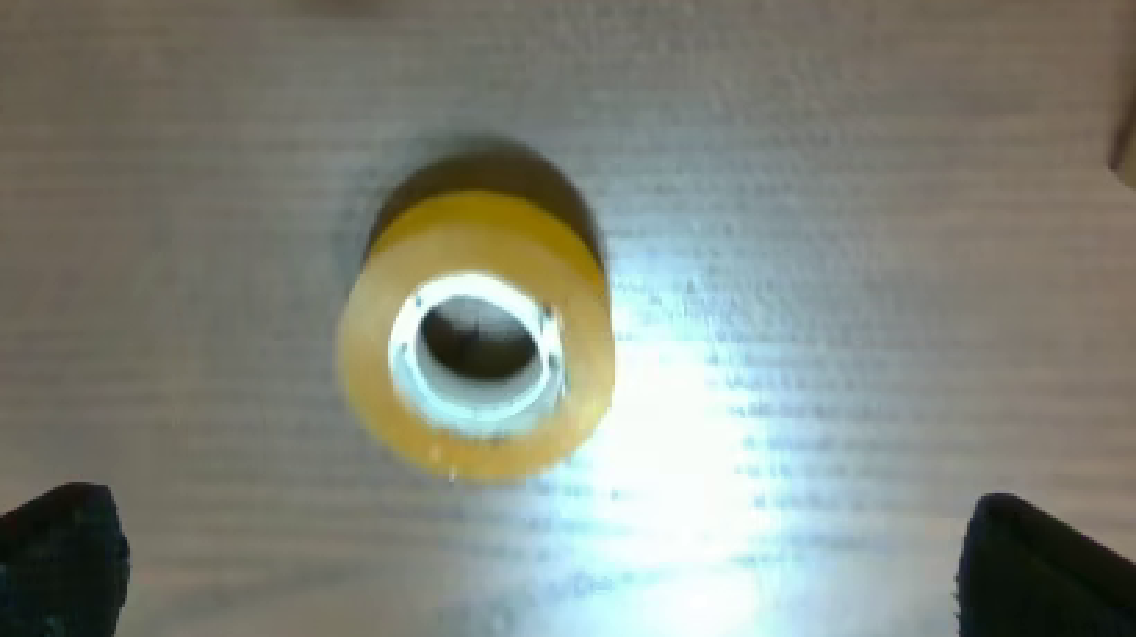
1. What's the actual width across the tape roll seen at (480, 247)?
The tape roll seen at (480, 247): about 0.051 meters.
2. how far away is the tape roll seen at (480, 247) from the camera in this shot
Its depth is about 0.166 meters.
